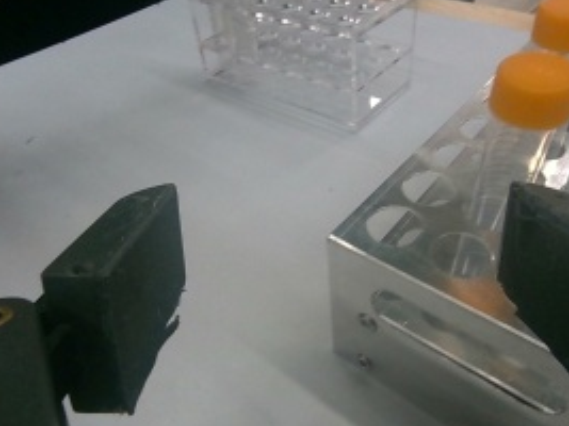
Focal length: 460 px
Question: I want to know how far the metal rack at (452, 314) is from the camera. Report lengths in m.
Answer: The metal rack at (452, 314) sits about 0.135 metres away.

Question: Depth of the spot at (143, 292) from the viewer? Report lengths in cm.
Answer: Close to 8.3 centimetres.

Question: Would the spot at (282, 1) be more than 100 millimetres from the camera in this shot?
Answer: Yes

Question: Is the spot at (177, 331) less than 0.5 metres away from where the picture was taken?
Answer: Yes

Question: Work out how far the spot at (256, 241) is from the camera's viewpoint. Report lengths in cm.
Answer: The depth is 25.8 centimetres.

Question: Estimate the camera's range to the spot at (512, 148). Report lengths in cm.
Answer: Around 12.4 centimetres.

